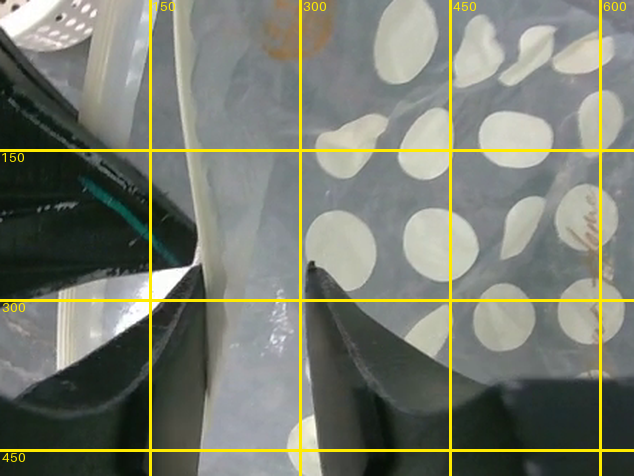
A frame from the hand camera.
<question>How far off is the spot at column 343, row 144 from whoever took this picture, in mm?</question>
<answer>318 mm</answer>
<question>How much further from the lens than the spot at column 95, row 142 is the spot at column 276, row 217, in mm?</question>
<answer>195 mm</answer>
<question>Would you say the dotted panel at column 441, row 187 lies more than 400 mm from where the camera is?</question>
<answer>No</answer>
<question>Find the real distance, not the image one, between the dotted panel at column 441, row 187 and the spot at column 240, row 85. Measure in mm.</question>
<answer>130 mm</answer>
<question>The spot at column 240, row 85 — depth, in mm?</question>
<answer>326 mm</answer>
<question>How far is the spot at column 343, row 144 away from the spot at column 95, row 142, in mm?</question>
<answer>204 mm</answer>
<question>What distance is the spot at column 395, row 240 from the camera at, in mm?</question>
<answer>316 mm</answer>
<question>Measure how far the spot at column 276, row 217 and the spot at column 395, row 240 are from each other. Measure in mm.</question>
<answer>68 mm</answer>
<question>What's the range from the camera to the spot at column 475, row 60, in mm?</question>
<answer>312 mm</answer>
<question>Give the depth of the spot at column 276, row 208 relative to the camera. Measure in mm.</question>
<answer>324 mm</answer>
